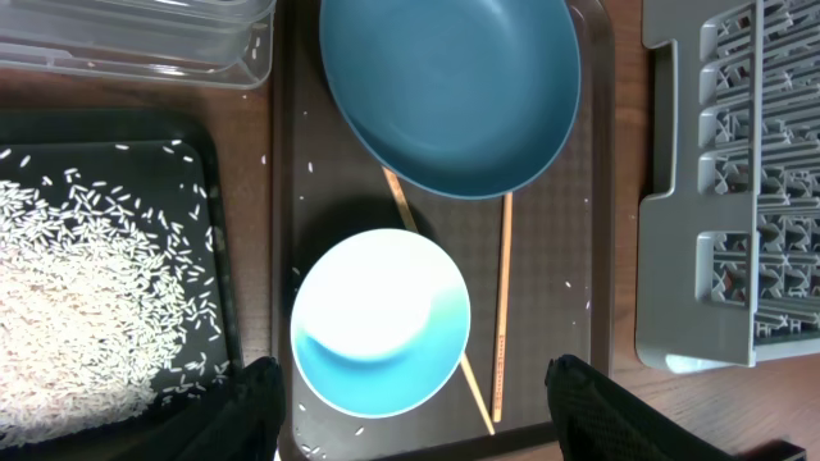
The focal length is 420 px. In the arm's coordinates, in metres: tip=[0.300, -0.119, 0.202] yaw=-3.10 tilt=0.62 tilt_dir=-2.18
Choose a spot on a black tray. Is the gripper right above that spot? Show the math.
Black tray: at (67, 138)
Where the gripper would land: (298, 293)
Error right in the image ≈ -0.125 m
Error up in the image ≈ 0.087 m
Image right, in the arm's axes = (cos(yaw), sin(yaw)) = (cos(-3.10), sin(-3.10)) = (-0.999, -0.042)
Image up, in the arm's axes = (-sin(yaw), cos(yaw)) = (0.042, -0.999)
Move = error right * image right + error up * image up = -0.125 * (-0.999, -0.042) + 0.087 * (0.042, -0.999) = (0.129, -0.082) m
New position = tip + move = (0.300, -0.119) + (0.129, -0.082) = (0.429, -0.201) m
Distance to move = sqrt(0.129^2 + (-0.082)^2) = 0.153 m
Lined up (within 0.02 m)? 0.153 >= 0.02, so no
